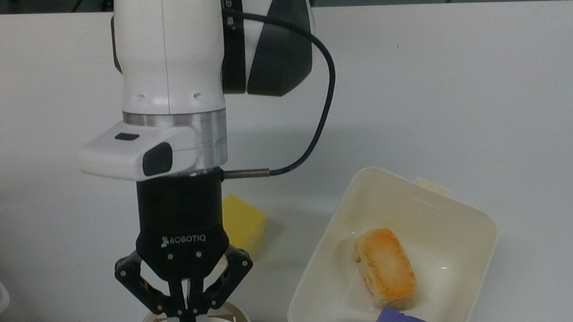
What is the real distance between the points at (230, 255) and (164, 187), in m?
0.099
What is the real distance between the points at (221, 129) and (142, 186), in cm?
8.2
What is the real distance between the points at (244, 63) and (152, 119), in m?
0.120
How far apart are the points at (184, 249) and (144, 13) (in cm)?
20.2
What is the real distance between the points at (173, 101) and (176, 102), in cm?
0.2
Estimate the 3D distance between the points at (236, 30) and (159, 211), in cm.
17.6
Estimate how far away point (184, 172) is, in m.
0.550
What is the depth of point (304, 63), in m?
0.610
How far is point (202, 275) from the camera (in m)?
0.597
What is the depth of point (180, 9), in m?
0.499
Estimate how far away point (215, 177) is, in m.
0.567
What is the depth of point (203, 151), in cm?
53.9
